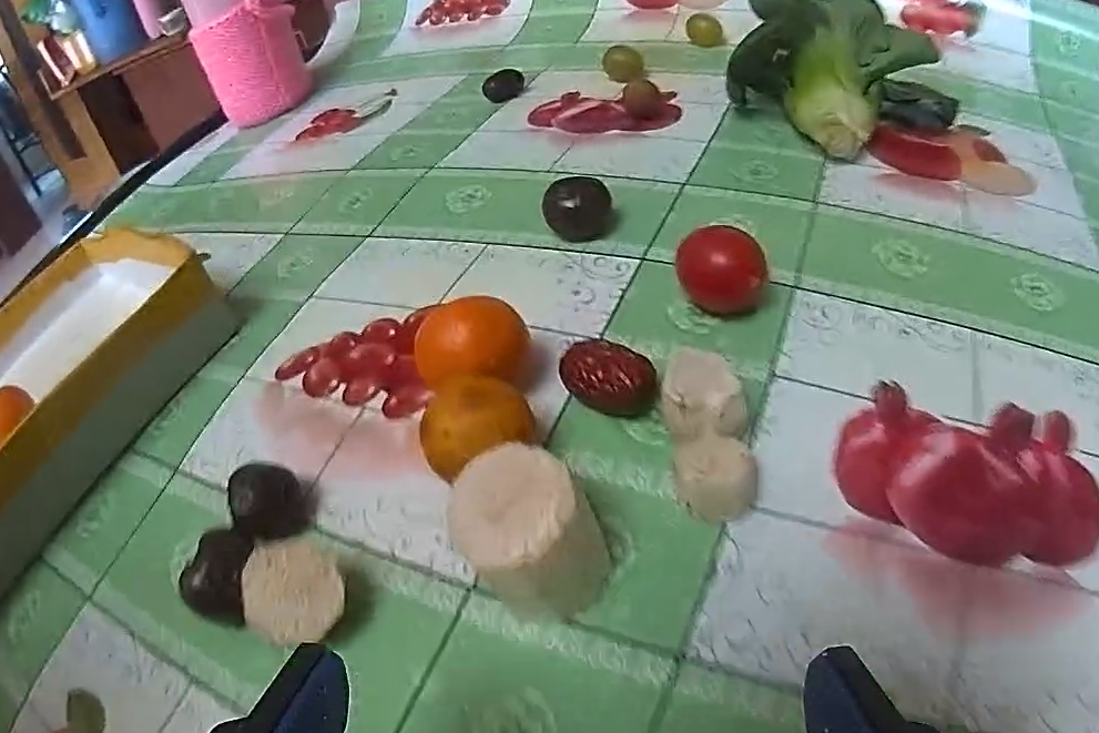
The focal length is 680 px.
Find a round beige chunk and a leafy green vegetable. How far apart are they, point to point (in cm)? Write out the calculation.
Round beige chunk: pixel (521, 521), depth ≈ 15.5 cm
Leafy green vegetable: pixel (817, 56), depth ≈ 26.8 cm
Difference across the image ≈ 24.7 cm
Depth difference = 26.8 - 15.5 = 11.3 cm
Straight-line distance = √(difference across the image² + depth difference²) = √(24.7² + 11.3²) = 27.2 cm
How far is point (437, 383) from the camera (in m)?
0.20
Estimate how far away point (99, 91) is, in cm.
148.1
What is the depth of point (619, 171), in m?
0.29
